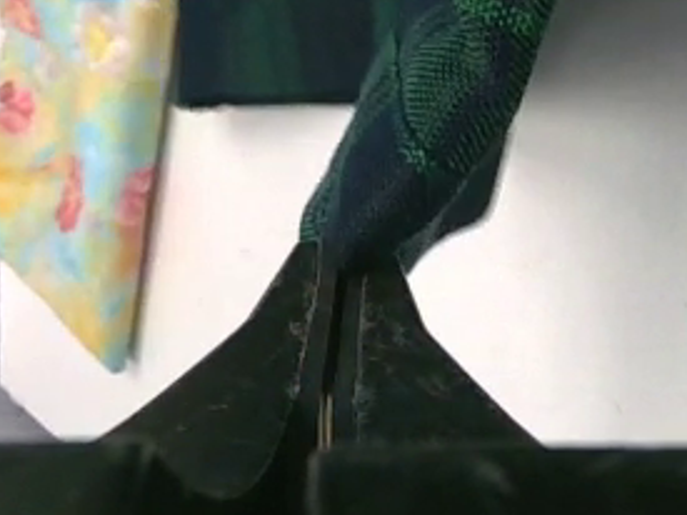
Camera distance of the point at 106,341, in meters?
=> Approximately 0.587 meters.
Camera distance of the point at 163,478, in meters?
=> Approximately 0.042 meters.
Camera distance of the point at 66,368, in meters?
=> Approximately 0.675 meters.
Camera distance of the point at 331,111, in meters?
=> Approximately 0.434 meters.
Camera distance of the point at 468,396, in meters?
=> Approximately 0.089 meters.
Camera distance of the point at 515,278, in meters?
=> Approximately 0.369 meters.
